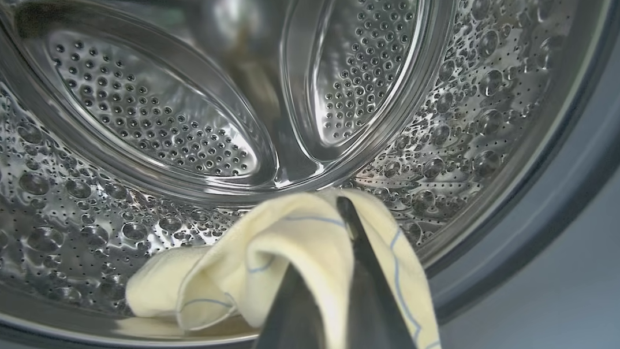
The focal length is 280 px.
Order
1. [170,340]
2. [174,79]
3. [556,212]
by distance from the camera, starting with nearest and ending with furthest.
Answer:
[556,212] → [170,340] → [174,79]

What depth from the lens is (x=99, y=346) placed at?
16.3cm

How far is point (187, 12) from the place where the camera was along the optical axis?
0.313 meters

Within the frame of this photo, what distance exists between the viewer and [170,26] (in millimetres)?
319

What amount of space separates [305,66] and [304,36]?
3.8 centimetres

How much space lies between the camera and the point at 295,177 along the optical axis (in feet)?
1.493

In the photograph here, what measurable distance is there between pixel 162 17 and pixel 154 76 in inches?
2.83

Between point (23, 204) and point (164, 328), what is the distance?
0.661 feet

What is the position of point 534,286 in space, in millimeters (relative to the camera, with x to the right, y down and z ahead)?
(96, 48, 114)

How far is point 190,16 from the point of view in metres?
0.315

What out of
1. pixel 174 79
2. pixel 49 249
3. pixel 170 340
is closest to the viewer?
pixel 170 340

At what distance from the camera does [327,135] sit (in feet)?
1.426

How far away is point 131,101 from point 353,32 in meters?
0.296

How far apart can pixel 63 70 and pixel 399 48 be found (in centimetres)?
40.5

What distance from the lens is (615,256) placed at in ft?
0.285

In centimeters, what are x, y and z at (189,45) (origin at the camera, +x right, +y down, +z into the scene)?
(-14.0, -15.0, 33.3)

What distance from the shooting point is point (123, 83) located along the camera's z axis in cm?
35.4

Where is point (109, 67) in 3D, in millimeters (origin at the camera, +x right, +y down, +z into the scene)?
(-236, -126, 340)

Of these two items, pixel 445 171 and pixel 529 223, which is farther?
pixel 445 171

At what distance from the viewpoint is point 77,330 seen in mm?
164

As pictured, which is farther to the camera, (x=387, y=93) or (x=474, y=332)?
(x=387, y=93)

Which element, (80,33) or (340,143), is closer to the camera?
(80,33)

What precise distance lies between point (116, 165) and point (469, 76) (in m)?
0.446
